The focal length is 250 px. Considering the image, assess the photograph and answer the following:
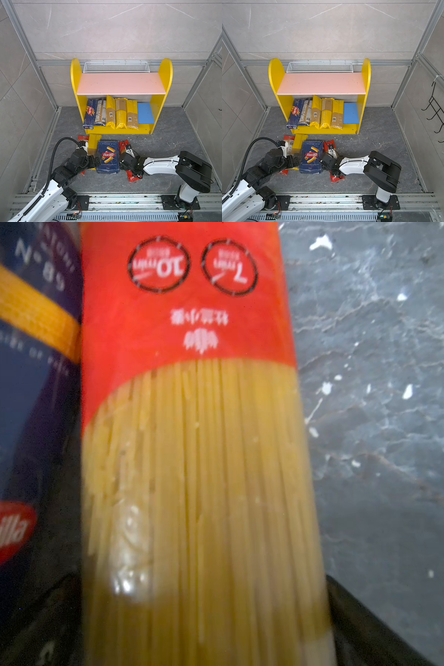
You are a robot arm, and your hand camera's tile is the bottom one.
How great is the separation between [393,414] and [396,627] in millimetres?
80

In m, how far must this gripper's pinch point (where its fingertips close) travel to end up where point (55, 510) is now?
0.063

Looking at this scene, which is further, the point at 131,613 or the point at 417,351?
the point at 417,351

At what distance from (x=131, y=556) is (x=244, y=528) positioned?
0.030 metres

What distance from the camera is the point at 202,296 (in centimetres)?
7.9

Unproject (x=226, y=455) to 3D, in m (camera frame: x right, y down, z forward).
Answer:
(0.001, 0.003, 0.069)

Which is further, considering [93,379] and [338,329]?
[338,329]

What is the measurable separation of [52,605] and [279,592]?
0.063m

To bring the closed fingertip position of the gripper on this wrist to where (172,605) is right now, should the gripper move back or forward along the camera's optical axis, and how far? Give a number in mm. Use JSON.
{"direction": "back", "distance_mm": 35}

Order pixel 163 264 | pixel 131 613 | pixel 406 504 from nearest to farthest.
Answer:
pixel 131 613 < pixel 163 264 < pixel 406 504

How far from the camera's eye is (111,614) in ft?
0.194

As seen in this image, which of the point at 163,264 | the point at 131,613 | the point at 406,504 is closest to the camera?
the point at 131,613

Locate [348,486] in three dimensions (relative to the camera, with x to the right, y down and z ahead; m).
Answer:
(0.053, 0.017, 0.110)

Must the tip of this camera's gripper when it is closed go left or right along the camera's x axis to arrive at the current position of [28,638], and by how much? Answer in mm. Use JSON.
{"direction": "left", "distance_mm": 37}

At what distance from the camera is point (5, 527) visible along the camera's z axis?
63 millimetres

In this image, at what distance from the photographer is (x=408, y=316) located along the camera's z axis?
0.419 feet

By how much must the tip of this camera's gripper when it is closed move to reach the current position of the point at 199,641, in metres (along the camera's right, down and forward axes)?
(0.005, -0.007, -0.036)

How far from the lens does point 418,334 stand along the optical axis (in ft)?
0.415

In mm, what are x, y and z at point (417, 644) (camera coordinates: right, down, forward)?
(74, 71, 102)

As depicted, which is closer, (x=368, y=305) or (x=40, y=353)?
(x=40, y=353)

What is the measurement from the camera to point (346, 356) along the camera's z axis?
121mm

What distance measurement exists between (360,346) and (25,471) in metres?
0.142

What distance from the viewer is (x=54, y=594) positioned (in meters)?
0.070

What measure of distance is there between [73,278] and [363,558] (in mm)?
147

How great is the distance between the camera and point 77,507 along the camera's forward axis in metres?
0.097

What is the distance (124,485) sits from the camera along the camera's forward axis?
0.212ft

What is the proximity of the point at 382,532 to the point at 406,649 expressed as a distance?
0.048 metres
